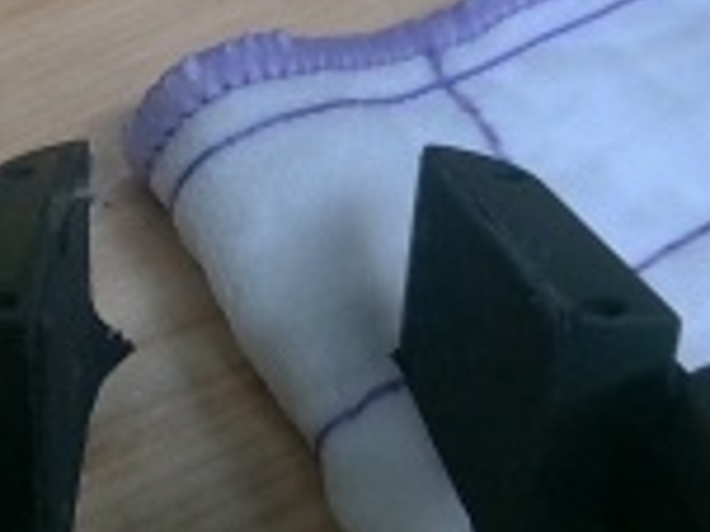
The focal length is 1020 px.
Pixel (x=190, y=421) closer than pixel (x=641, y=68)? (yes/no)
Yes.
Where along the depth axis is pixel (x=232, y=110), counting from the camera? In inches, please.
4.1 inches.
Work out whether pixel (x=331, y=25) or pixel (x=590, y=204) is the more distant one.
Pixel (x=331, y=25).
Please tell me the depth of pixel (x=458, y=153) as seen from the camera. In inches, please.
3.7 inches.
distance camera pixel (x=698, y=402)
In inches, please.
2.9 inches.
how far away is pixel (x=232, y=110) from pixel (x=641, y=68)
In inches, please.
2.5 inches.
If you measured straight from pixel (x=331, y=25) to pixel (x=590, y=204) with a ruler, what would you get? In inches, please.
1.8 inches.
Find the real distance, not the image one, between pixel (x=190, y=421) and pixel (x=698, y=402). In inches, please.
2.3 inches.
